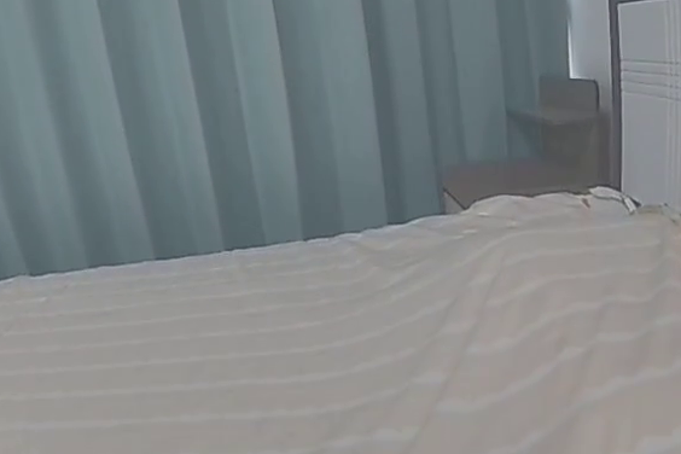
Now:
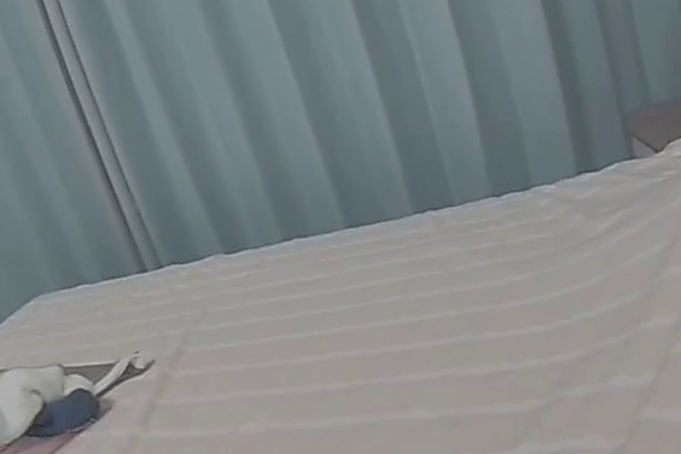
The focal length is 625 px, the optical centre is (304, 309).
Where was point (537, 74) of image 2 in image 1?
[358, 124]
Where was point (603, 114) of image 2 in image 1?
[417, 169]
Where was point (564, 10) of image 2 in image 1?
[391, 65]
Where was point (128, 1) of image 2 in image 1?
out of view
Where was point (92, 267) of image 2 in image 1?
out of view
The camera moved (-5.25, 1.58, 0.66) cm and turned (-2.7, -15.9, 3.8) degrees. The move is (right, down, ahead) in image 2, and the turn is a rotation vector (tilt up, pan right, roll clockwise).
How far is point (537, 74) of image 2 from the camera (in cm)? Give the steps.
In image 1: (358, 124)
Lens distortion: too large to triangulate
Depth ≈ 139.7 cm
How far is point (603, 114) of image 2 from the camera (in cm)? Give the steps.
In image 1: (417, 169)
Lens distortion: too large to triangulate
Depth ≈ 145.8 cm
